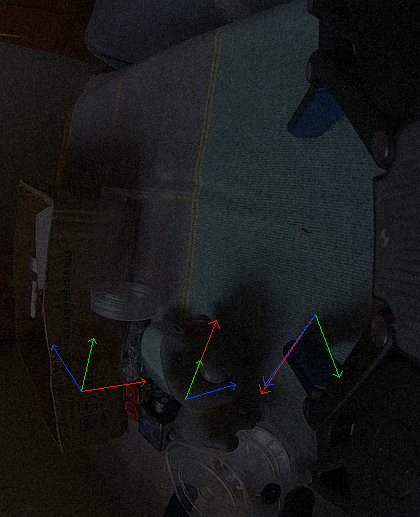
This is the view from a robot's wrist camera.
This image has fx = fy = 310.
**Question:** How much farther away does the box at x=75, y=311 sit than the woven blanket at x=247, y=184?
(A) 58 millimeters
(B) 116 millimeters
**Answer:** A

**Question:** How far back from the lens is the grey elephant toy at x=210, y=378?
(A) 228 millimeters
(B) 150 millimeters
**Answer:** B

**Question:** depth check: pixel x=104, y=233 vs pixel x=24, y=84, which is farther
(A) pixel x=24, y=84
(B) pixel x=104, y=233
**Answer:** A

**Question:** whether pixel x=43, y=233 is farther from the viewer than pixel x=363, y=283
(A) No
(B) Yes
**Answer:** B

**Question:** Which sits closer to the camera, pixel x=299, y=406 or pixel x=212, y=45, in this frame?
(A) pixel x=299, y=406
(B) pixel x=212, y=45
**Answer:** A

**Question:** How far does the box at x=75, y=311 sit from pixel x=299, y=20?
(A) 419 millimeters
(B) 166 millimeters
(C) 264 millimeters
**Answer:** C

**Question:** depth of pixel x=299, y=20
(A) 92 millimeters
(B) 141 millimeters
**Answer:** B

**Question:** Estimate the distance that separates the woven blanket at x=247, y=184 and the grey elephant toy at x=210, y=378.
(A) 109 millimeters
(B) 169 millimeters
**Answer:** A

